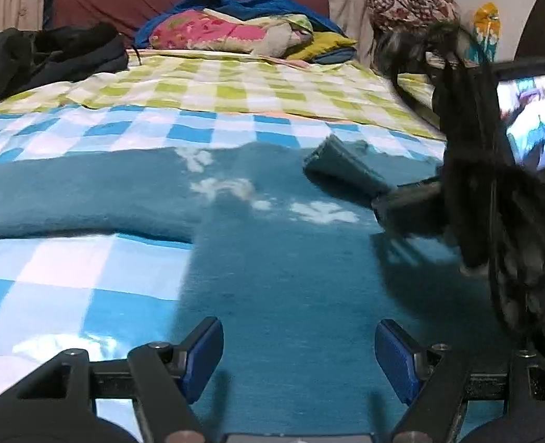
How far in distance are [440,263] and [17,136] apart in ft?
1.668

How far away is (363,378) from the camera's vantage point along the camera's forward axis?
6.98 inches

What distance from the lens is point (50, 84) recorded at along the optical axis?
2.325 feet

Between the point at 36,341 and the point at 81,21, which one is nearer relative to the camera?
the point at 36,341

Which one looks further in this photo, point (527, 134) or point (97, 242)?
point (97, 242)

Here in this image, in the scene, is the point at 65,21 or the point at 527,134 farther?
the point at 65,21

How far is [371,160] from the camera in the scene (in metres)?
0.447

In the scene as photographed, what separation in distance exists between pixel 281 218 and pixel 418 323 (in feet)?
0.418

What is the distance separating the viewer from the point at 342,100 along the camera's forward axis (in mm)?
758

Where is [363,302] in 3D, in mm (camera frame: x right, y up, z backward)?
(54, -48, -224)

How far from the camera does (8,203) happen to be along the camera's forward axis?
26.5 centimetres

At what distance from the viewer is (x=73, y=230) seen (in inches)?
10.19

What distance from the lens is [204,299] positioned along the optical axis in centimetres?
20.4

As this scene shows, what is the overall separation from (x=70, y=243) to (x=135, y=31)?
196.0cm

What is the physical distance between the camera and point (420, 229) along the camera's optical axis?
20.5cm

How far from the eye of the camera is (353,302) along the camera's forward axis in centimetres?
22.1

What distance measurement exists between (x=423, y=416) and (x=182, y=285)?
16.7cm

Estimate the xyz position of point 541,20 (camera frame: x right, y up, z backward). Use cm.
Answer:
(108.7, 85.4, -115.6)

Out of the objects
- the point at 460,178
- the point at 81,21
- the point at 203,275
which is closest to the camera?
the point at 460,178

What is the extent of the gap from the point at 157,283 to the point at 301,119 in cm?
44.2

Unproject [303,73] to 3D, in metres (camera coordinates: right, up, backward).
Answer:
(0.080, 0.408, -1.017)

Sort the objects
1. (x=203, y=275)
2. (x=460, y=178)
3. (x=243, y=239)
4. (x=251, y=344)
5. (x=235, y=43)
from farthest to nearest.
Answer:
(x=235, y=43) > (x=243, y=239) > (x=203, y=275) > (x=251, y=344) > (x=460, y=178)

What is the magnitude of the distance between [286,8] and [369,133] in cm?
153.4
